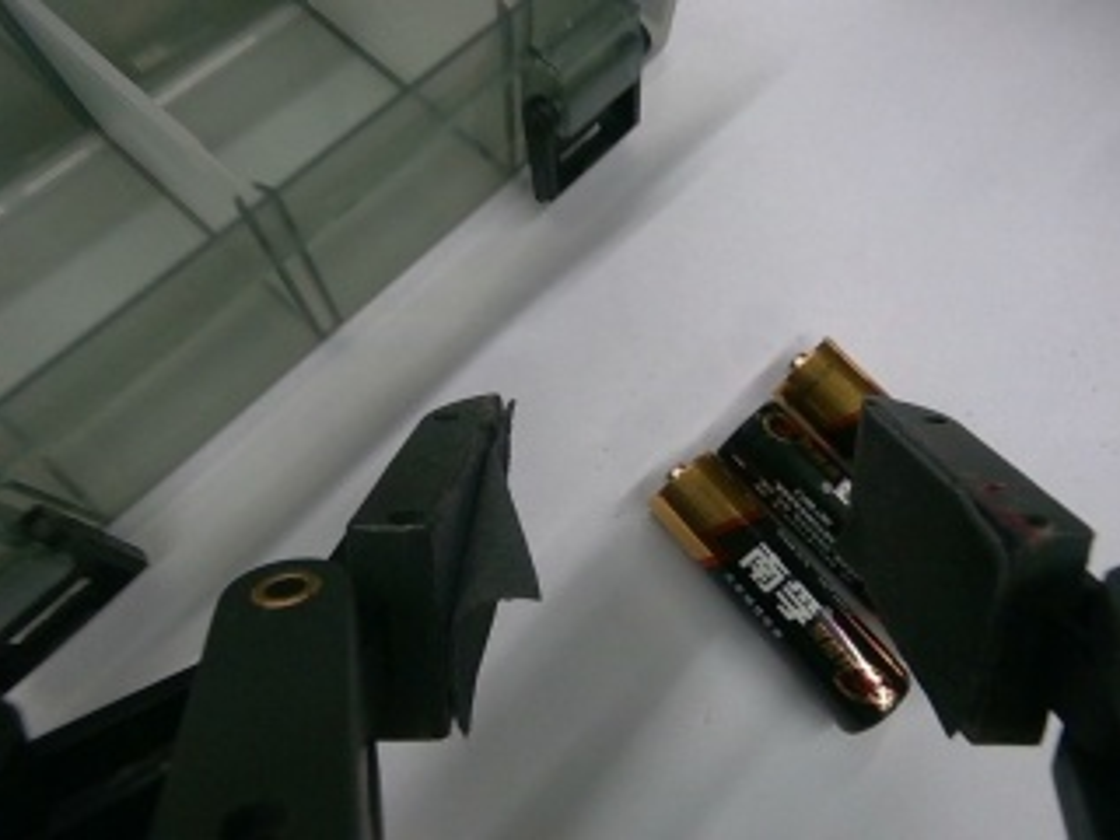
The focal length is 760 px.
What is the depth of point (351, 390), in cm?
13.2
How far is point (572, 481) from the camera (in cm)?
13.1
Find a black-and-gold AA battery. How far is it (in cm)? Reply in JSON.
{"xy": [712, 512], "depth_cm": 12.1}
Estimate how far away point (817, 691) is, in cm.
12.2
